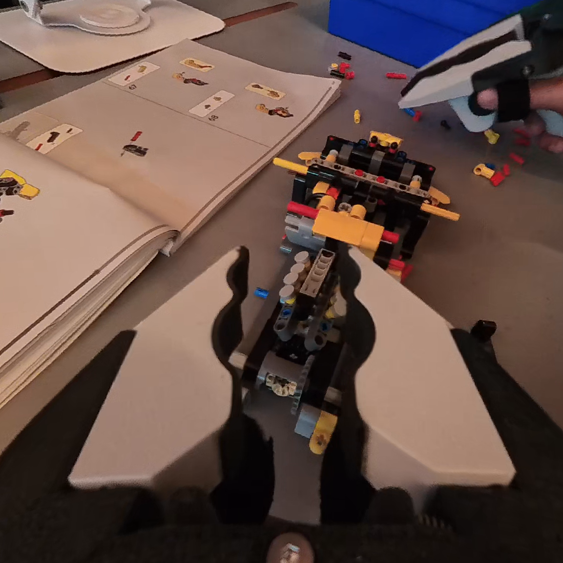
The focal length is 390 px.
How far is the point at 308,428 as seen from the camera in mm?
170

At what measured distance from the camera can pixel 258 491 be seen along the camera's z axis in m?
0.168

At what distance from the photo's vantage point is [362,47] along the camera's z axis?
1.628 ft

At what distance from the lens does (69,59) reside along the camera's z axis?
0.396 metres

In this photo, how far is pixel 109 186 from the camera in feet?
0.909

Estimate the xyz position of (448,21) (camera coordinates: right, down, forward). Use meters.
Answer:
(0.182, -0.280, 0.418)

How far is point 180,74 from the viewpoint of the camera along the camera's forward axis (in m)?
0.399

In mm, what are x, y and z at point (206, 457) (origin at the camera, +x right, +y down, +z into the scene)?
(-13, 30, 68)

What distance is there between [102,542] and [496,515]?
57 millimetres

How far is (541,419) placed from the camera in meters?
0.070

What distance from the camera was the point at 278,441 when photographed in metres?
0.183

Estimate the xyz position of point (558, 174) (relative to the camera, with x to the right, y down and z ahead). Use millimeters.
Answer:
(256, -98, 350)

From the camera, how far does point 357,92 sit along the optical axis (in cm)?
41.7
